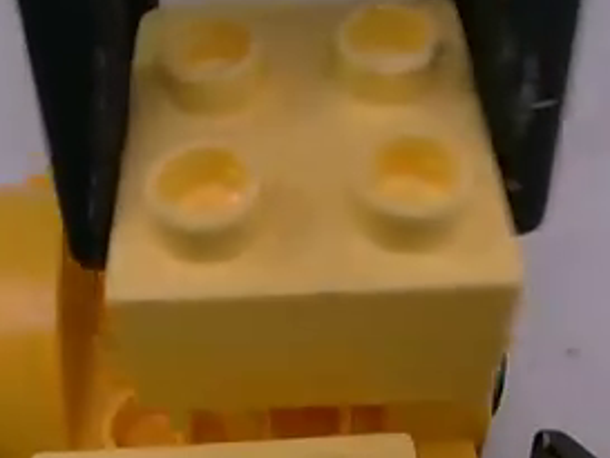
Please determine how far apart the point at [443, 360] and the pale yellow four-stud block at [318, 179] are. Report lengths in cm.
=> 1.9 centimetres
What distance separates the pale yellow four-stud block at [318, 179] from the camera, in cm?
=> 7.5 centimetres
Checking: how far is the point at [443, 90] from my camera right now, in cm?
=> 8.1 centimetres
Estimate, in the real 3D scene, the distance from the point at [188, 318] to the point at [443, 90]. Report lengths in cm.
=> 3.1 centimetres
What is the distance between the camera and the point at [188, 318], in cm?
=> 7.1 centimetres
